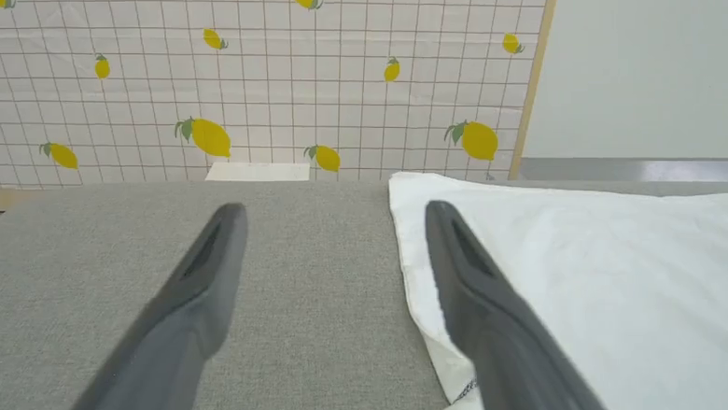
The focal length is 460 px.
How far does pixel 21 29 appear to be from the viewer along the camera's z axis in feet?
2.671

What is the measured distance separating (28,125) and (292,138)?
588 millimetres

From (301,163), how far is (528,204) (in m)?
0.642

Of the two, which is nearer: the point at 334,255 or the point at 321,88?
the point at 334,255

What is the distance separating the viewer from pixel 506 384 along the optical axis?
7.2 centimetres

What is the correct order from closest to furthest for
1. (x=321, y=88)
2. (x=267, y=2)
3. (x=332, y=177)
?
(x=267, y=2)
(x=321, y=88)
(x=332, y=177)

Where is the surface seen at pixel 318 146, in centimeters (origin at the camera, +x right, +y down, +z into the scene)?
(-10.2, -13.3, 100.3)

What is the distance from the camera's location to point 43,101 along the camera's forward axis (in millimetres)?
896

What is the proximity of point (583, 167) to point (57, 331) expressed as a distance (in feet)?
4.206

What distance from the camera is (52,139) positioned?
94.4 centimetres

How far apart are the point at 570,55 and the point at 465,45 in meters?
0.354

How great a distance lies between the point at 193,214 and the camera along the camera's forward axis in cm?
42.8

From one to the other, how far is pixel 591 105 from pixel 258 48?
837 millimetres

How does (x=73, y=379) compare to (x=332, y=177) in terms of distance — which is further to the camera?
(x=332, y=177)

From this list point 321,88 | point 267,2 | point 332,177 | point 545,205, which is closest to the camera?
point 545,205

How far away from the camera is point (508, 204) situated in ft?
1.509

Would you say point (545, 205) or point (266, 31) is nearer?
point (545, 205)

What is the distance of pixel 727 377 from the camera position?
290mm

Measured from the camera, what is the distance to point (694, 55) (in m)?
1.138

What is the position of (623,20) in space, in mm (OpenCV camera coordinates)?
(594, -428, 1079)

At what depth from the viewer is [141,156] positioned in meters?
0.985

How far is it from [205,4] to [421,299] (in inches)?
29.92

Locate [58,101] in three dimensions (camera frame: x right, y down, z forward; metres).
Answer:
(-0.654, -0.222, 0.899)
